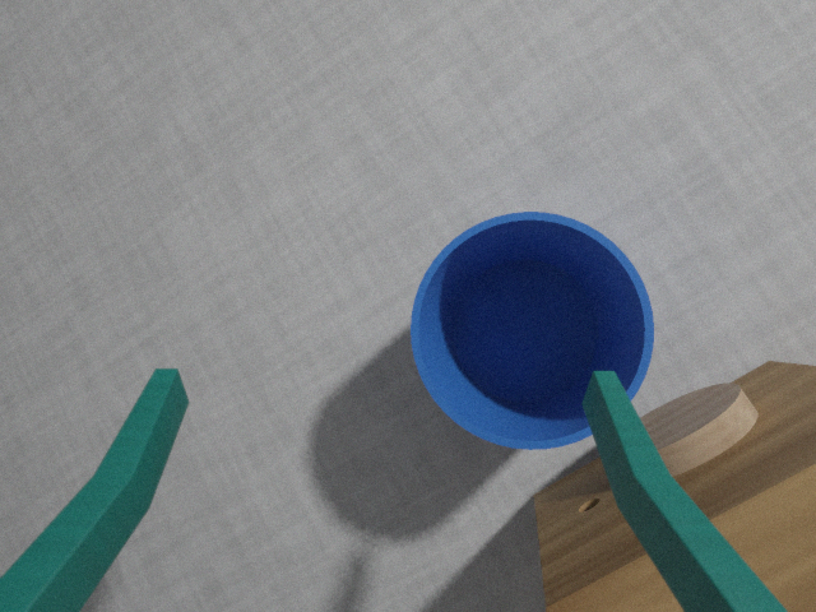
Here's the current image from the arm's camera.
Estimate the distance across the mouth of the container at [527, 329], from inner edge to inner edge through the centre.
About 2.2 inches
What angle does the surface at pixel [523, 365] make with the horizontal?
About 0°
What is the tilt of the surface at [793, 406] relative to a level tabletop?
About 90°
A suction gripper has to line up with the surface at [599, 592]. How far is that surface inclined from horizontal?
About 1°
